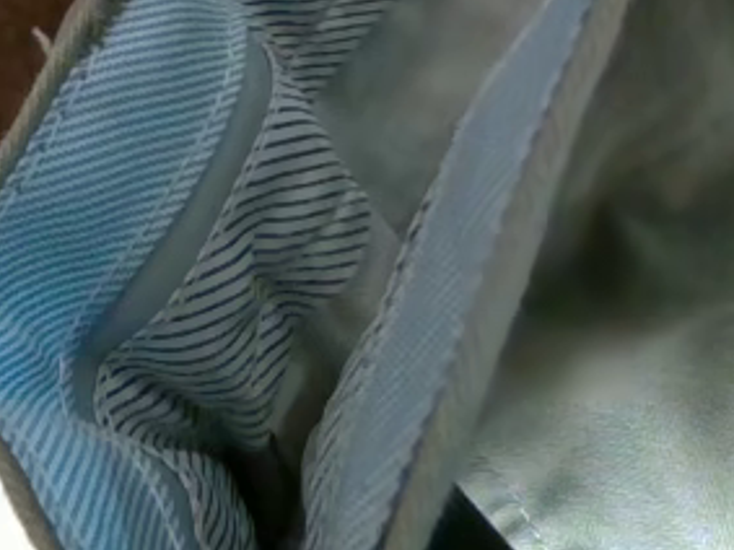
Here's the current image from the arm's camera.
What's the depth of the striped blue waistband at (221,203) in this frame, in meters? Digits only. 0.095
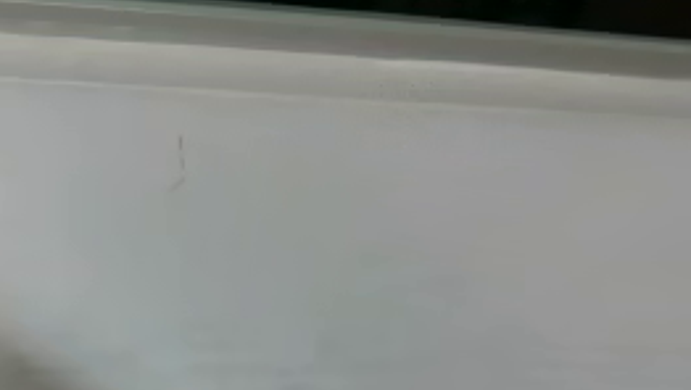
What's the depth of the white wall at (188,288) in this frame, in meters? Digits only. 0.517
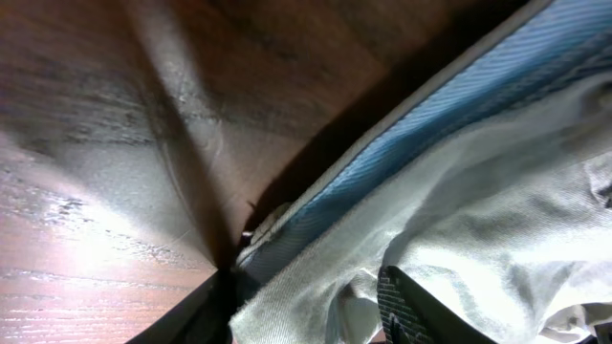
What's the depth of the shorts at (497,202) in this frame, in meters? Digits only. 0.097
